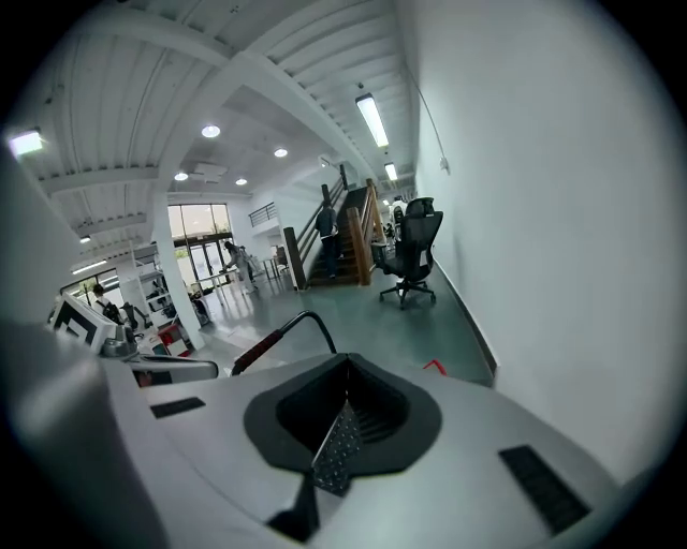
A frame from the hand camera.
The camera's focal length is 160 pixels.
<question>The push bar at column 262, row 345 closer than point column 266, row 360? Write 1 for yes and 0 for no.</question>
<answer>1</answer>
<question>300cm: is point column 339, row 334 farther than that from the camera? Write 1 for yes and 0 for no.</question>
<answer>0</answer>
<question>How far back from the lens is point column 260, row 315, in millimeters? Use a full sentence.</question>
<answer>Looking through the camera, point column 260, row 315 is about 2260mm away.</answer>
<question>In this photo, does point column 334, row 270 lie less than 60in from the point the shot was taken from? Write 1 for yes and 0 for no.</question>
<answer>0</answer>
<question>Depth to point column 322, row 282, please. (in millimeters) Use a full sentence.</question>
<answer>The camera sees point column 322, row 282 at a depth of 3144mm.</answer>
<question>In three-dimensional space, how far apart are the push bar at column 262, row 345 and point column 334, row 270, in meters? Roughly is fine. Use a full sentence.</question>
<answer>The straight-line distance between the push bar at column 262, row 345 and point column 334, row 270 is 2.73m.</answer>
